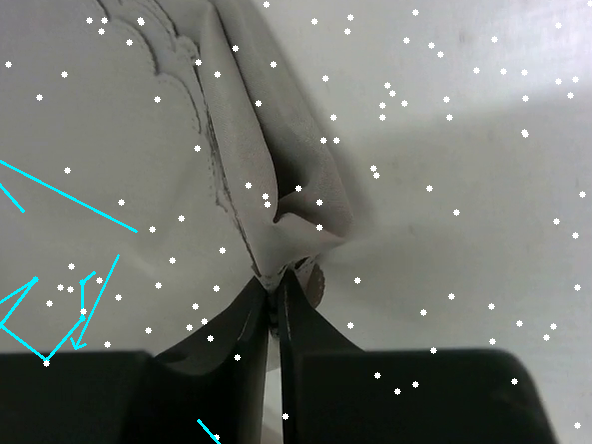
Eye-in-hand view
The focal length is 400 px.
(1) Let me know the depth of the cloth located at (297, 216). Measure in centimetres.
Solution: 14.3
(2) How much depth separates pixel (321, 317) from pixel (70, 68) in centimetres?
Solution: 11.2
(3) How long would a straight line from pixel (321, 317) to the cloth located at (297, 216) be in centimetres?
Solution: 5.5
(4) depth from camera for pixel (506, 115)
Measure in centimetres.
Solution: 11.2
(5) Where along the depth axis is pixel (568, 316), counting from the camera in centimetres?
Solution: 11.8
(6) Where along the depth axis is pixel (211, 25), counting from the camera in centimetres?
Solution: 14.8
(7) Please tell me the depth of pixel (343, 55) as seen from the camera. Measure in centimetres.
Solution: 13.1
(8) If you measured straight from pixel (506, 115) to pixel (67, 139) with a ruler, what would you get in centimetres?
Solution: 22.5
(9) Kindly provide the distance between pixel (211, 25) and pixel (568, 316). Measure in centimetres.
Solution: 15.6
